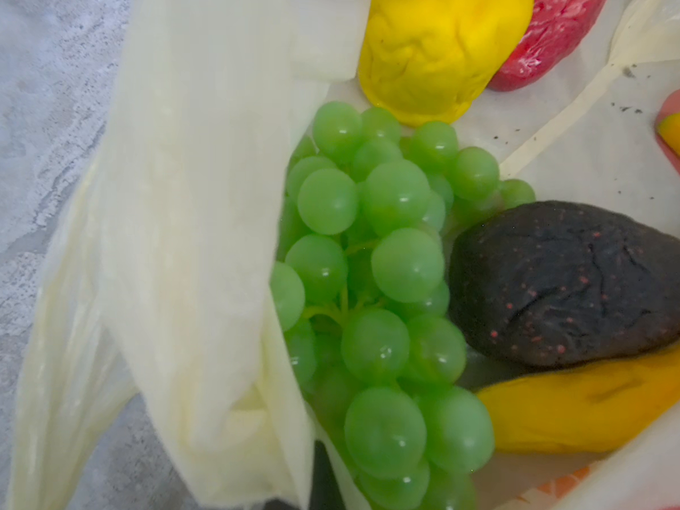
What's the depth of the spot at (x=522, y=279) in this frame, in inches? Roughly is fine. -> approximately 5 inches
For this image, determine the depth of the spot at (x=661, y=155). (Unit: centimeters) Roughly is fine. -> approximately 20 centimeters
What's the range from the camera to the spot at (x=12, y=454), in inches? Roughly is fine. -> approximately 5 inches
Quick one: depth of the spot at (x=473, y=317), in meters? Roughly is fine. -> approximately 0.13 meters
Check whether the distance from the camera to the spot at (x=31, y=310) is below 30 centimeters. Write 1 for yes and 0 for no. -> 1
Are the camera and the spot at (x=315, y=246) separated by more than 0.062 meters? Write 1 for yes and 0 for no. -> 1
